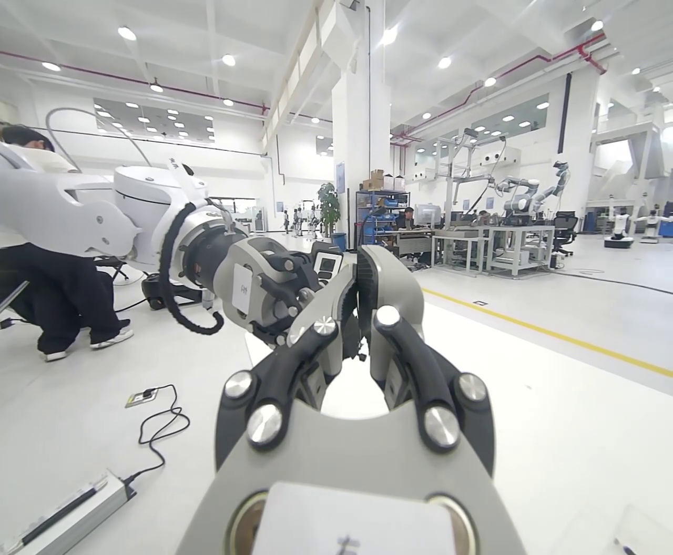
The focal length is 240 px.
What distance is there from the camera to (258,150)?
7.278 metres

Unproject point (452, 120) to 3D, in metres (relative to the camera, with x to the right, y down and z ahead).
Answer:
(2.837, -4.131, 6.933)

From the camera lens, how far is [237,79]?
609.0 cm

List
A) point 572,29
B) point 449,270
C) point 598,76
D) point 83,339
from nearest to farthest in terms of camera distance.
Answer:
point 83,339 → point 449,270 → point 572,29 → point 598,76

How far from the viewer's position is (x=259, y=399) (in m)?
0.064

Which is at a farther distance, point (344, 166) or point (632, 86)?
point (632, 86)

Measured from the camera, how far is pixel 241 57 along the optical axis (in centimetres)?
551.8

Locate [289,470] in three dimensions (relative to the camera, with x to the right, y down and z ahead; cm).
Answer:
(-1.5, 4.6, 5.1)

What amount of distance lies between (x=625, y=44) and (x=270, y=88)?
795.1 centimetres

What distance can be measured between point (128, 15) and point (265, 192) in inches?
161.27

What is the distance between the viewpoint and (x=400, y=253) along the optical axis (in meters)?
4.429

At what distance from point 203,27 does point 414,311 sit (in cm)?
731.9

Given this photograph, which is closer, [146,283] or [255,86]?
[146,283]

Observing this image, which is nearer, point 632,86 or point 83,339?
point 83,339

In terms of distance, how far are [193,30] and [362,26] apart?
3.438 m

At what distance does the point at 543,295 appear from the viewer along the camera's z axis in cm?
291.7

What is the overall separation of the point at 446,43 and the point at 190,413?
7428 millimetres

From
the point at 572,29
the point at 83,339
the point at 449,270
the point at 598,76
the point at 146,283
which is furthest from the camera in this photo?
the point at 598,76

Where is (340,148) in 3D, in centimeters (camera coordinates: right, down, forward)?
(-34.4, -240.6, 504.9)

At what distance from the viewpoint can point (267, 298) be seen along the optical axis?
0.197 metres

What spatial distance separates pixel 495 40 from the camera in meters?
5.191

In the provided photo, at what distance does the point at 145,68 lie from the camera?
5.355m

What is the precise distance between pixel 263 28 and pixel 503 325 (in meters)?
7.071
